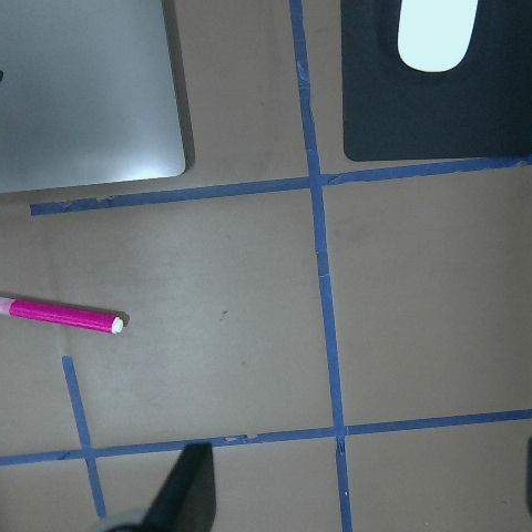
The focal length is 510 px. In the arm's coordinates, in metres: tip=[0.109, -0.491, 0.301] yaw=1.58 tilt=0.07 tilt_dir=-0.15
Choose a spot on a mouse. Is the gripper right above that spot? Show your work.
Mouse: pixel (438, 33)
Spot straight below the gripper: (347, 276)
Error right in the picture ≈ 0.075 m
Error up in the picture ≈ 0.202 m
Picture right, in the arm's axes = (cos(yaw), sin(yaw)) = (cos(1.58), sin(1.58)) = (-0.009, 1.000)
Picture up, in the arm's axes = (-sin(yaw), cos(yaw)) = (-1.000, -0.009)
Move = error right × picture right + error up × picture up = 0.075 × (-0.009, 1.000) + 0.202 × (-1.000, -0.009) = (-0.203, 0.073) m
Goal = tip + move = (0.109, -0.491) + (-0.203, 0.073) = (-0.094, -0.418) m
Distance to move = √((-0.203)² + 0.073²) = 0.216 m
Lined up (within 0.02 m)? 0.216 ≥ 0.02, so no
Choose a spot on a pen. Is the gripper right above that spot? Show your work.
Pen: pixel (50, 314)
Spot straight below the gripper: (347, 276)
Error right in the picture ≈ -0.268 m
Error up in the picture ≈ -0.030 m
Picture right, in the arm's axes = (cos(yaw), sin(yaw)) = (cos(1.58), sin(1.58)) = (-0.009, 1.000)
Picture up, in the arm's axes = (-sin(yaw), cos(yaw)) = (-1.000, -0.009)
Move = error right × picture right + error up × picture up = -0.268 × (-0.009, 1.000) + (-0.030) × (-1.000, -0.009) = (0.032, -0.268) m
Goal = tip + move = (0.109, -0.491) + (0.032, -0.268) = (0.141, -0.759) m
Distance to move = √(0.032² + (-0.268)²) = 0.270 m
Lined up (within 0.02 m)? 0.270 ≥ 0.02, so no
